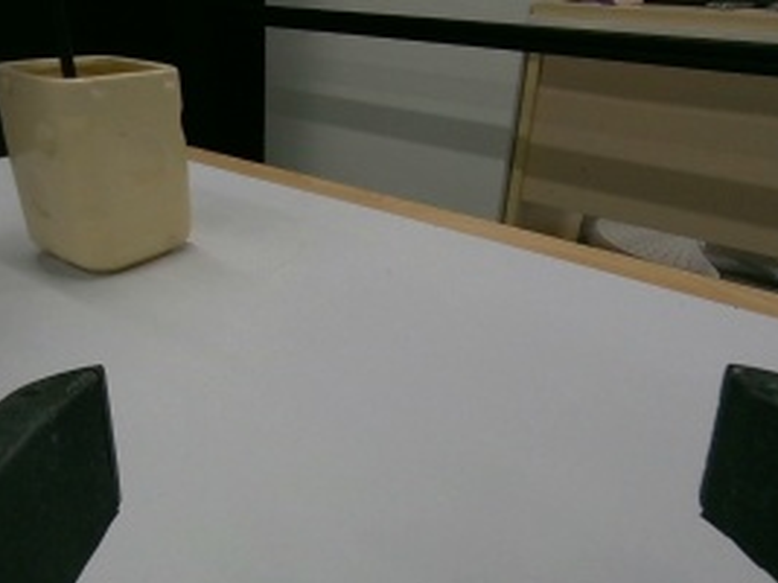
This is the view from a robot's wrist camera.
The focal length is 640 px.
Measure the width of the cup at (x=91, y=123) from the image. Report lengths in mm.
About 97 millimeters
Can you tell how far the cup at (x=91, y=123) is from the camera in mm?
About 330 millimeters
